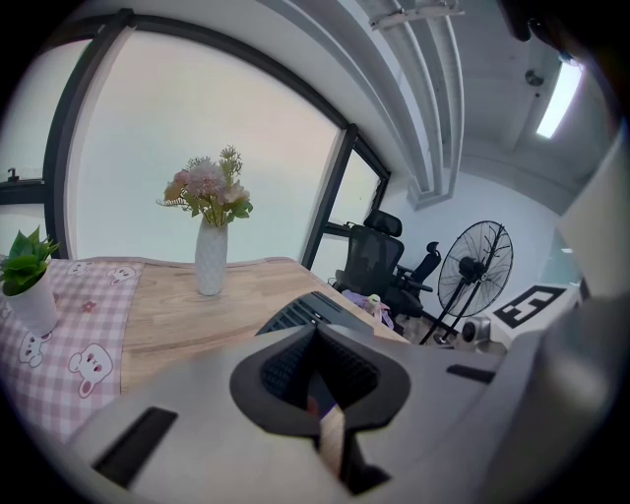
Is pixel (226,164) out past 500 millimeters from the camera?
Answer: no
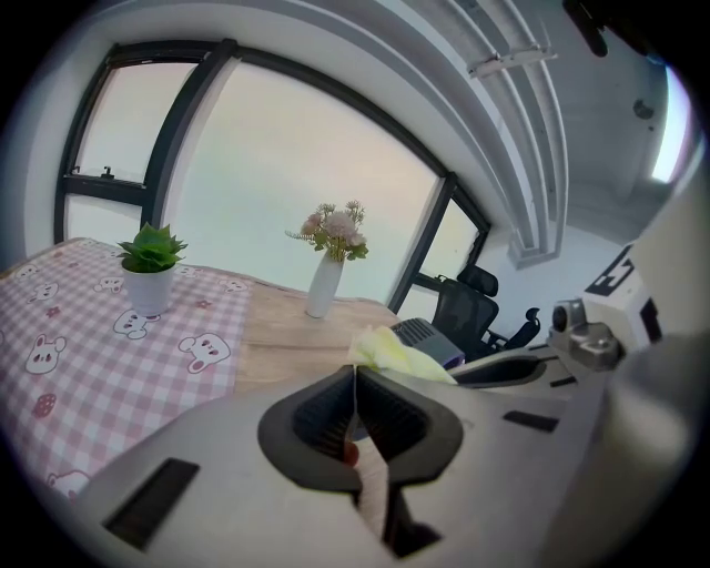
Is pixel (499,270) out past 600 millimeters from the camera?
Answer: yes
